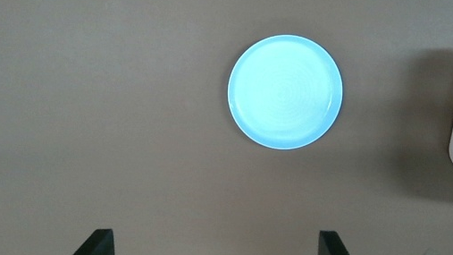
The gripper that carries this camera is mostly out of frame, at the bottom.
- To grab the blue plate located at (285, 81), do I steer left or right? Reply in plain English.
- For the blue plate, it's right.
- Distance the end effector must still advance to draw level with the blue plate? Measure in cm. Reply in plain English.
- Roughly 41.8 cm ahead of the tips.
